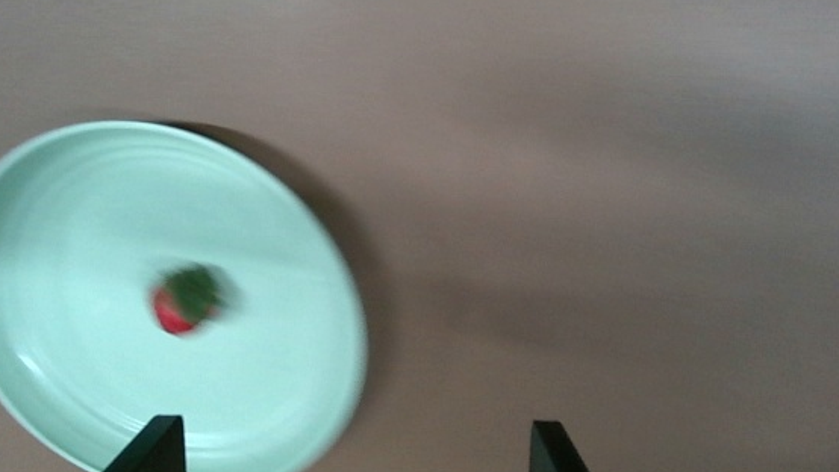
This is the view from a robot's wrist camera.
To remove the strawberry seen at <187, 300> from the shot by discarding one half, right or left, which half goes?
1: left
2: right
1: left

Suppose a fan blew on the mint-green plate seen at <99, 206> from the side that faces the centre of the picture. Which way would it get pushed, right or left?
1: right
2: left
2: left

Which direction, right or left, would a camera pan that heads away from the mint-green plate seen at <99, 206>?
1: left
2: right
2: right

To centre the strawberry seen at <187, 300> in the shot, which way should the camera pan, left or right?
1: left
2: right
1: left

